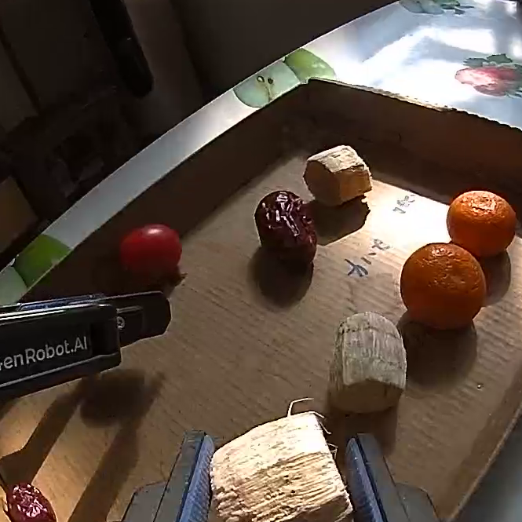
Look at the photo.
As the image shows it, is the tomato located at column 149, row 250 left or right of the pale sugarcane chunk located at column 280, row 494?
Left
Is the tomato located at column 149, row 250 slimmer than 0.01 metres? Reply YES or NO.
NO
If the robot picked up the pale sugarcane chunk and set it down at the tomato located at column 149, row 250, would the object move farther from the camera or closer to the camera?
Farther
